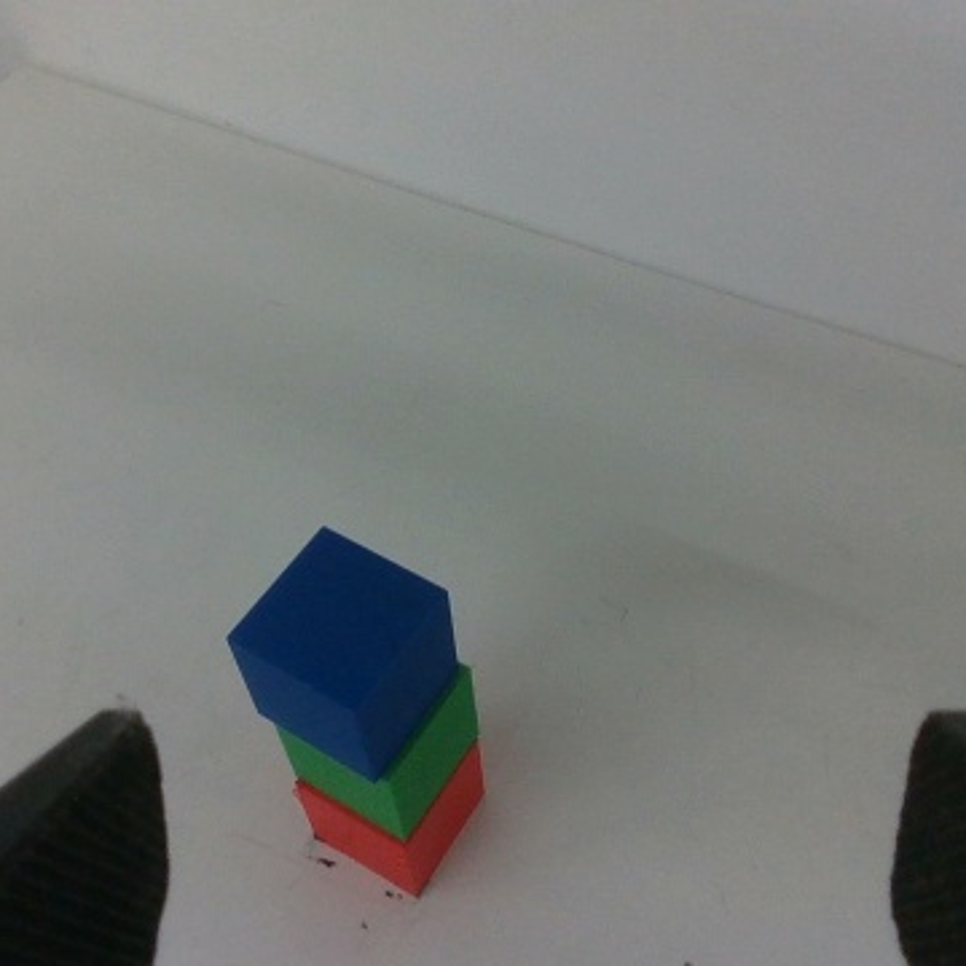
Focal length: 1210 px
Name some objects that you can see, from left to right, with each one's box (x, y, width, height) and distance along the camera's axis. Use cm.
1. blue cube: [228, 529, 228, 252], 36.7 cm
2. green cube: [279, 665, 199, 175], 40.4 cm
3. red cube: [295, 743, 188, 151], 44.1 cm

